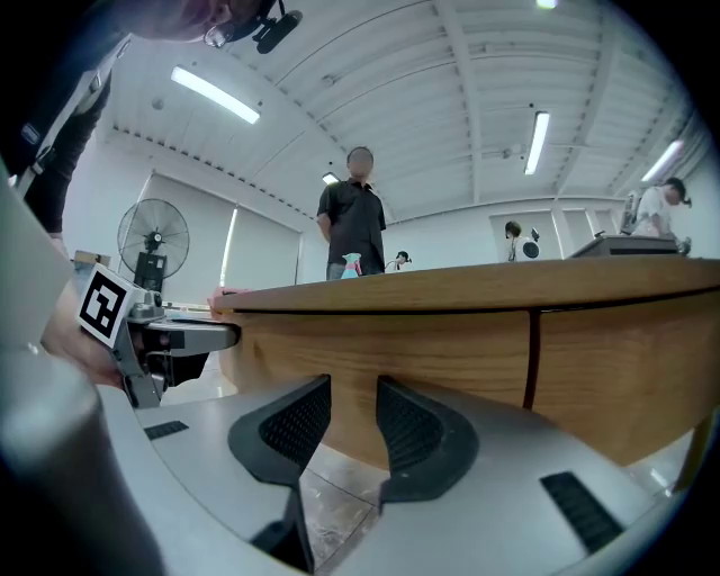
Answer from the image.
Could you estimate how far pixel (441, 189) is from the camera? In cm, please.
About 278.1 cm.
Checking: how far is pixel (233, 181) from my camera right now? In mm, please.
About 2360 mm.
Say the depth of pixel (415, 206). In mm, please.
About 3386 mm.
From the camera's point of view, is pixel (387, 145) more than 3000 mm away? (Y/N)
N.
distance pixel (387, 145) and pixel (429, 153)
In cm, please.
About 65.5 cm.
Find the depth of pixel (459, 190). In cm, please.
About 272.2 cm.
